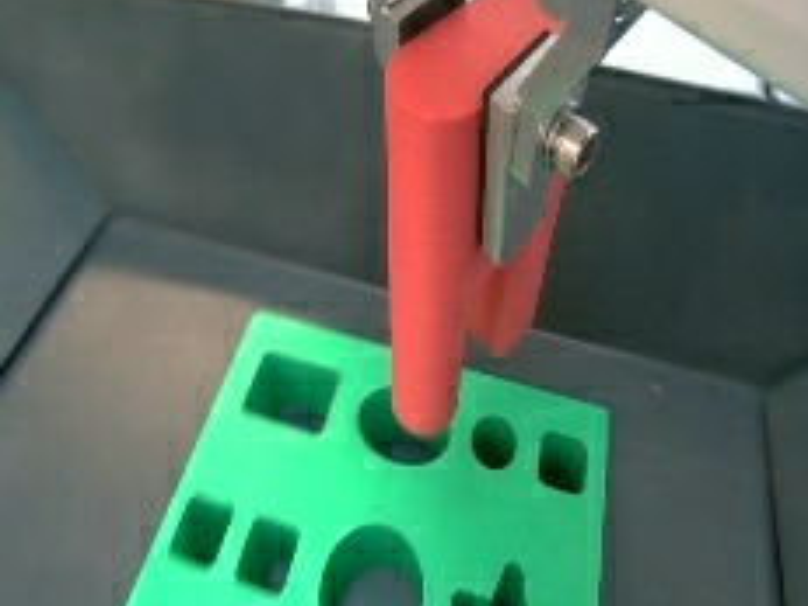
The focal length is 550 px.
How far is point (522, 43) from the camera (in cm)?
12.2
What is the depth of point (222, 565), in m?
0.278
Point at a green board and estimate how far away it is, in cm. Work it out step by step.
Position in the image: (299, 513)
Edges: (163, 531), (600, 555)
Apparent span = √((600 − 163)² + (555 − 531)²) = 438 px
Physical span ≈ 22.9 cm
Distance = focal length × physical span ÷ apparent span = 550 × 22.9 ÷ 438 = 28.8 cm
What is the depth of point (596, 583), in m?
0.274
